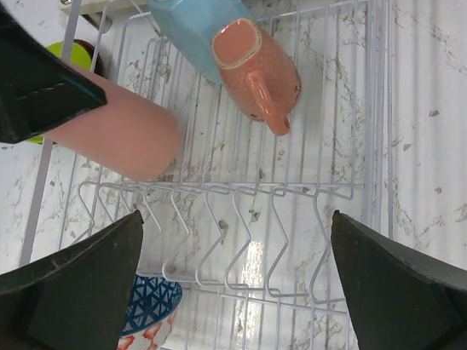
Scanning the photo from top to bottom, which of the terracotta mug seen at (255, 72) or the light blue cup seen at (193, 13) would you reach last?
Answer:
the terracotta mug
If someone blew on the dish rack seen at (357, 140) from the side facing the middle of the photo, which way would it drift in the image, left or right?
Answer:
right
